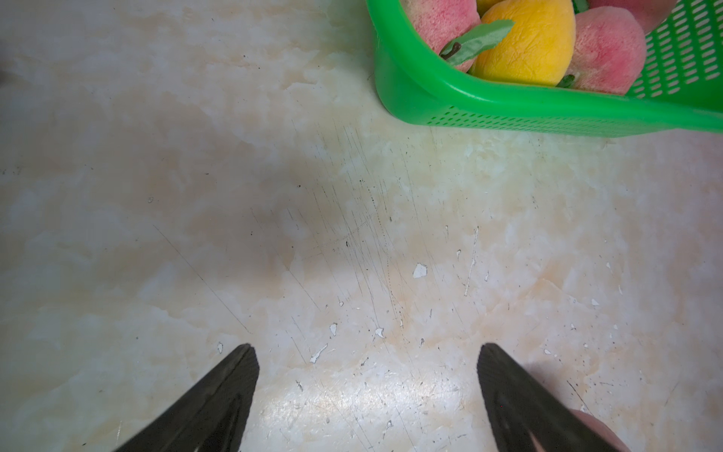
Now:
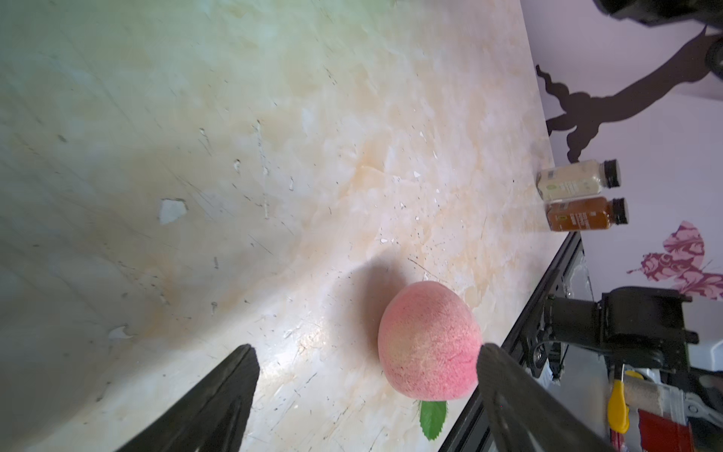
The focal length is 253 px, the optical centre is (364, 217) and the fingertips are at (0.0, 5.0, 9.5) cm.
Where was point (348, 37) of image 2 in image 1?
[556, 173]
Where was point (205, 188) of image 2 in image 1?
[438, 262]
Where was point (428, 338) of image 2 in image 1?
out of view
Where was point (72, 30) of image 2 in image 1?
[409, 165]
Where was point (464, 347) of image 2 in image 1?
out of view
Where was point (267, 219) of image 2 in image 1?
[465, 296]
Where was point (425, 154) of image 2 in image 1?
[608, 286]
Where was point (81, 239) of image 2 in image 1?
[381, 273]
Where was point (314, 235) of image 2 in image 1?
[492, 321]
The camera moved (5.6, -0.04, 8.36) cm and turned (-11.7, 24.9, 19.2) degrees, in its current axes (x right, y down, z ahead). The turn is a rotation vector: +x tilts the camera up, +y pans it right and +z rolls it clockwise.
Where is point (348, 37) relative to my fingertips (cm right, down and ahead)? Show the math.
Same point in image 1: (556, 173)
Lens distortion: small, but non-square pixels can throw off triangulation
Depth by eye ~ 21.4 cm
Right of the camera ~ -1.3 cm
Down from the camera ~ -14.3 cm
From the fingertips = (right, down, depth) - fingertips = (-1.3, -14.3, 21.4) - (0.0, 5.0, 9.5) = (-1.3, -19.3, 11.9) cm
Is that point where the fingertips would close? no
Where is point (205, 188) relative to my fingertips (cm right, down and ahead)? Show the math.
Same point in image 1: (438, 262)
Lens distortion: small
Corrected for the turn = (438, 262) rotated by (11.7, -24.9, -19.2) degrees = (329, 202)
Disparity in x = 329 - 205 = 124 px
Pixels from centre = 329 - 364 = -35 px
Depth = (focal length * move right - pixels from centre * move ahead) / disparity = (253 * 5.6 - (-35) * 8.36) / 124 = (1416.8 - (-292.6)) / 124 = 1709.4 / 124 = 13.8 cm
Right of the camera = (x - centre x) * depth / focal length = (205 - 364) * 13.8 / 253 = -8.7 cm
Down from the camera = (y - centre y) * depth / focal length = (188 - 217) * 13.8 / 253 = -1.6 cm
From the fingertips = (right, down, depth) - fingertips = (-8.7, -1.6, 13.8) - (0.0, 5.0, 9.5) = (-8.7, -6.6, 4.3) cm
Is that point where the fingertips would close? no
